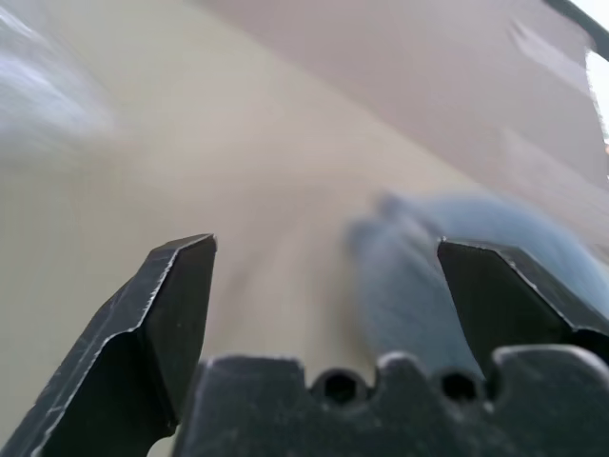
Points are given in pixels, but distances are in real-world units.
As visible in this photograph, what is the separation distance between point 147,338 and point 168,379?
10 millimetres

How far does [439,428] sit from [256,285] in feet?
0.35

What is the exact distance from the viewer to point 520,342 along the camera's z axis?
2.68 inches

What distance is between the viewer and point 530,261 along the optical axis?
7.4cm

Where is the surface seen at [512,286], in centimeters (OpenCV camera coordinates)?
(4.0, 1.1, 7.1)

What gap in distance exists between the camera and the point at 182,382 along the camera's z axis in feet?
0.23

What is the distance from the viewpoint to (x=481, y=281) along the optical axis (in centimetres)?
8.2

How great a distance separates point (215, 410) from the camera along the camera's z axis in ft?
0.16

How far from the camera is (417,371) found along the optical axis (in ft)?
0.18

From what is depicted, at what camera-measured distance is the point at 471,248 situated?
0.09 meters

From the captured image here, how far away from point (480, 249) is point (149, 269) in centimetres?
6.9

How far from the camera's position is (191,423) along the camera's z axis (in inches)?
1.79

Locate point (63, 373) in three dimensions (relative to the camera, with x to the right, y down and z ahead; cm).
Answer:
(-3.5, 2.2, 5.4)

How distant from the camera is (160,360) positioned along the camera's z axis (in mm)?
63

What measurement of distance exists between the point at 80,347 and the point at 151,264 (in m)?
0.02

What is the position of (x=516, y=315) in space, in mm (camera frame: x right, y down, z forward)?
(41, 17, 70)
